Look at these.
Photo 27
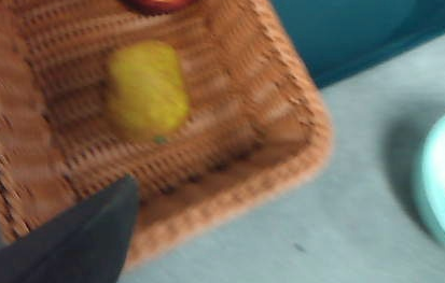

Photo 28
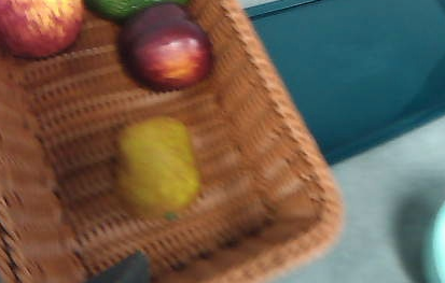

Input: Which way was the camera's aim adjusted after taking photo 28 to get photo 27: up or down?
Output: down
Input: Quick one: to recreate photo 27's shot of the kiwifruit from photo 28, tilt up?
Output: no
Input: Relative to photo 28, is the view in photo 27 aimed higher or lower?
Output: lower
